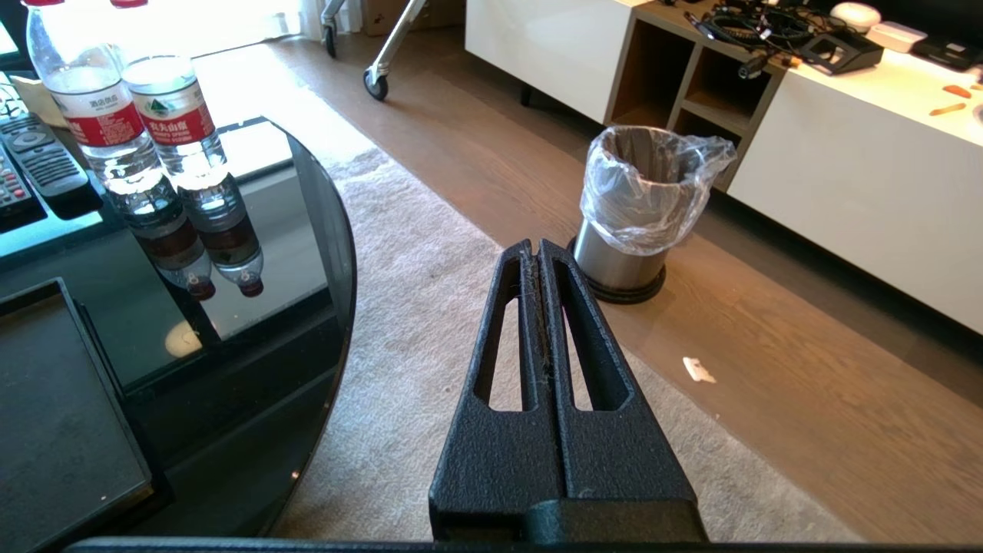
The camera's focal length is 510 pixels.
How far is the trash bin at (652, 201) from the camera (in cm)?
103.5
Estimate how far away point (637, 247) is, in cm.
89.1
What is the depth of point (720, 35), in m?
1.022
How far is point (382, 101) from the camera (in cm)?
161.2
